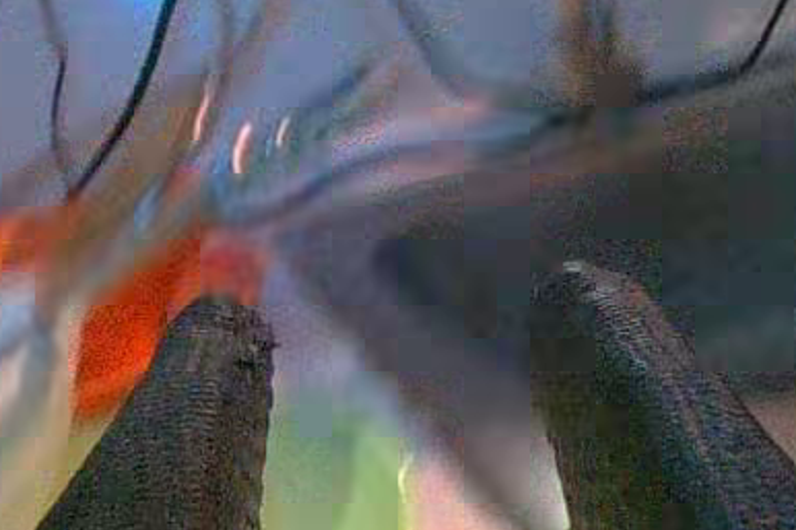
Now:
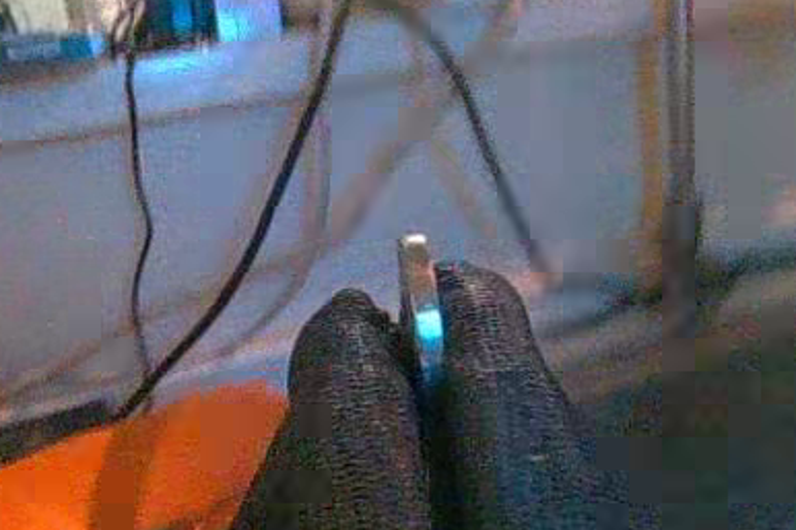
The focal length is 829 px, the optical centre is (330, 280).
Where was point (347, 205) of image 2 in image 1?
[258, 36]
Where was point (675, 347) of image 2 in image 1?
[592, 152]
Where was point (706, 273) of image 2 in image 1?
[615, 72]
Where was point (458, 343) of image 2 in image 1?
on the gripper
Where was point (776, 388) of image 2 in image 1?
[694, 180]
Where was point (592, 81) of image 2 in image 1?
out of view
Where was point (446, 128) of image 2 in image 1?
out of view
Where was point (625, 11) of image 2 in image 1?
out of view
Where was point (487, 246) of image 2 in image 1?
[405, 75]
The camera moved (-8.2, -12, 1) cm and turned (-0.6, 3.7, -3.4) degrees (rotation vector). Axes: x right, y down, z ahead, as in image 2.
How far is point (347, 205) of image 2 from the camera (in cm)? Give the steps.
Match in image 1: (258, 36)
Lens distortion: small
Corrected for the turn = (258, 36) rotated by (0.6, -3.7, 3.4) degrees = (218, 19)
Disparity in y = 19 - 205 = -186 px
Pixels from centre = 19 - 280 = -261 px
Depth = (focal length · move down - pixels from centre · move ahead) / disparity = (829 · (-12) - (-261) · 1) / (-186) = (-9948 - (-261)) / (-186) = -9687 / (-186) = 52.1 cm
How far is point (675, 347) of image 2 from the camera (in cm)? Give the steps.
Match in image 1: (592, 152)
Lens distortion: small
Corrected for the turn = (592, 152) rotated by (0.6, -3.7, 3.4) degrees = (542, 159)
Disparity in y = 159 - 347 = -188 px
Pixels from centre = 159 - 280 = -121 px
Depth = (focal length · move down - pixels from centre · move ahead) / disparity = (829 · (-12) - (-121) · 1) / (-188) = (-9948 - (-121)) / (-188) = -9827 / (-188) = 52.3 cm
